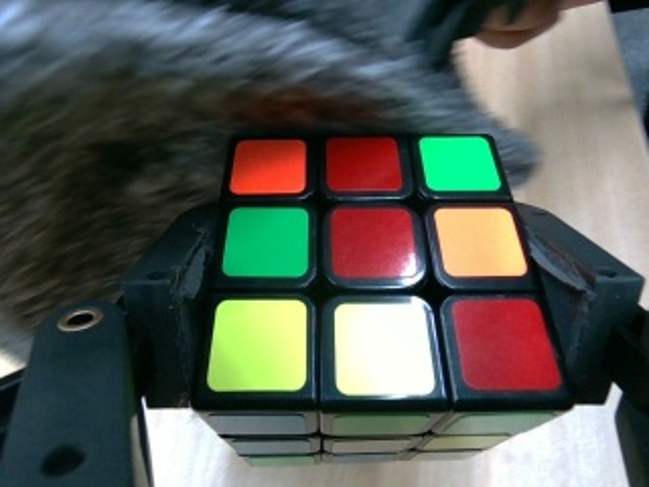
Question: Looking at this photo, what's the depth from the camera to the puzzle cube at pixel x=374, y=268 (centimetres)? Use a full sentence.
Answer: From where the picture was taken, the puzzle cube at pixel x=374, y=268 is about 8.2 centimetres away.

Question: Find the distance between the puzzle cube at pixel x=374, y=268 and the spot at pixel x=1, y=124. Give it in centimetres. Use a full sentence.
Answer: The estimated distance from the spot at pixel x=1, y=124 to the puzzle cube at pixel x=374, y=268 is 7.4 centimetres.

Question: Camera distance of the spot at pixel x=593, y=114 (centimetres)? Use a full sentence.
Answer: The spot at pixel x=593, y=114 has a depth from the camera of 25.6 centimetres.

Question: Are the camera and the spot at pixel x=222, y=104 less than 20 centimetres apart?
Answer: yep

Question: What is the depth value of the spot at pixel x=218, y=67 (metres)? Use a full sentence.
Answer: The camera is separated from the spot at pixel x=218, y=67 by 0.087 metres.

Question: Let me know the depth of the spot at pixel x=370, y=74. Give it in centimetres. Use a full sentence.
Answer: The distance from the camera to the spot at pixel x=370, y=74 is 9.8 centimetres.

